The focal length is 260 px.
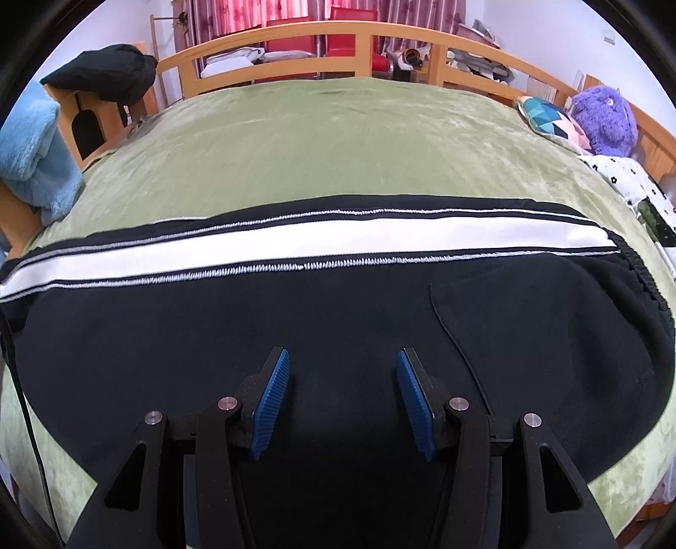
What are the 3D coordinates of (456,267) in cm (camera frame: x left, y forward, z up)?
(-8.4, 18.3, 1.6)

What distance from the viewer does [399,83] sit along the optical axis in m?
0.674

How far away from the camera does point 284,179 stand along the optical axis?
313mm

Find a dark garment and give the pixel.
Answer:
[106, 72]

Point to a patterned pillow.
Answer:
(549,118)

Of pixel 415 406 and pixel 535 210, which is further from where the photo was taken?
pixel 535 210

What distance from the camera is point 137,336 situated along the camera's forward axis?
0.474 ft

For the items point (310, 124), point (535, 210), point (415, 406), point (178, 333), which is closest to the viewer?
point (415, 406)

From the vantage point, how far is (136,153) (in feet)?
1.527

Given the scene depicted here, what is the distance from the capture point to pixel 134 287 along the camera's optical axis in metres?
0.171

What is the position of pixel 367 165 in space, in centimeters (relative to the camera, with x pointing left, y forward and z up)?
(-3.3, 33.2, 16.9)

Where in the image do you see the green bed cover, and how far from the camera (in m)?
[338, 144], 0.376 m

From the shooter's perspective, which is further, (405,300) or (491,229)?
(491,229)

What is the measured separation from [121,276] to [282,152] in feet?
0.966

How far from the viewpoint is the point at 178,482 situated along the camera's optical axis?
5.1cm

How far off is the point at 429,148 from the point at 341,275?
0.339m

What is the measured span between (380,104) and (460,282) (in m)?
0.561

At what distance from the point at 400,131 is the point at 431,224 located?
0.327 m

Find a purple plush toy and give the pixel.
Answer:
(604,118)

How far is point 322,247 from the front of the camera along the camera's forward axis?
0.187 m

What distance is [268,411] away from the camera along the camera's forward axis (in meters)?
0.082
